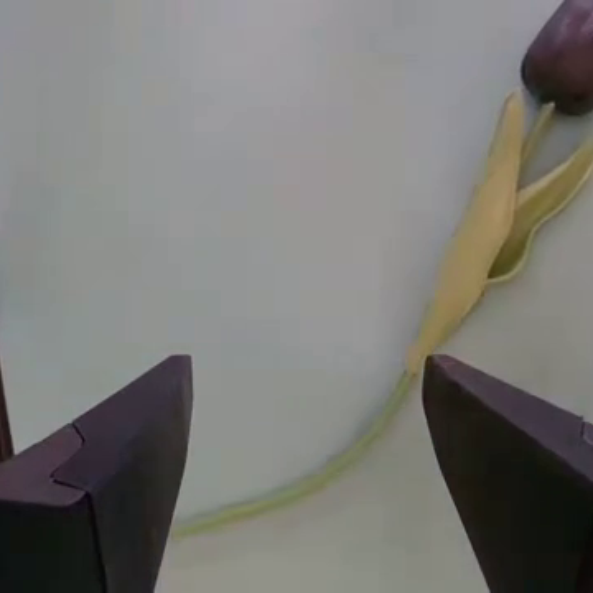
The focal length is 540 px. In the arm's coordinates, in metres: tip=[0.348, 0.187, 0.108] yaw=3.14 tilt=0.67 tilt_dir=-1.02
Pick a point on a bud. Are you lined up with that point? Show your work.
Bud: at (583, 53)
Going straight down, the gripper lands at: (406, 393)
Gap right in the picture ≈ 0.068 m
Gap up in the picture ≈ 0.110 m
Picture right, in the arm's axes = (cos(yaw), sin(yaw)) = (cos(3.14), sin(3.14)) = (-1.000, 0.002)
Picture up, in the arm's axes = (-sin(yaw), cos(yaw)) = (-0.002, -1.000)
Move = gap right * picture right + gap up * picture up = 0.068 * (-1.000, 0.002) + 0.110 * (-0.002, -1.000) = (-0.068, -0.110) m
Target = tip + move = (0.348, 0.187) + (-0.068, -0.110) = (0.280, 0.077) m
Length of the move = sqrt((-0.068)^2 + (-0.110)^2) = 0.129 m
Lined up (within 0.02 m)? 0.129 >= 0.02, so no
